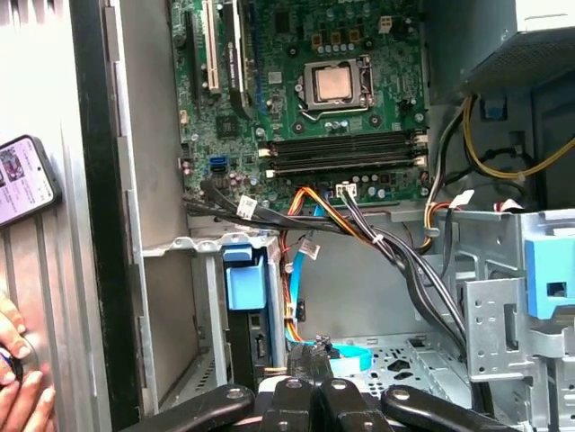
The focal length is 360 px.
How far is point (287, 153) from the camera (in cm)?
34.4
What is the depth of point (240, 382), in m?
0.22
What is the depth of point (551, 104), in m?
0.32
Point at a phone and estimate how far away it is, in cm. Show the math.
Location: (22, 181)
Edges: (4, 144), (32, 213)
Size in pixels = √((32 - 4)² + (213 - 144)²) = 74 px
Actual size ≈ 7.9 cm
Distance from the camera = focal length × actual size / size in pixels = 360 × 7.9 / 74 = 38.4 cm
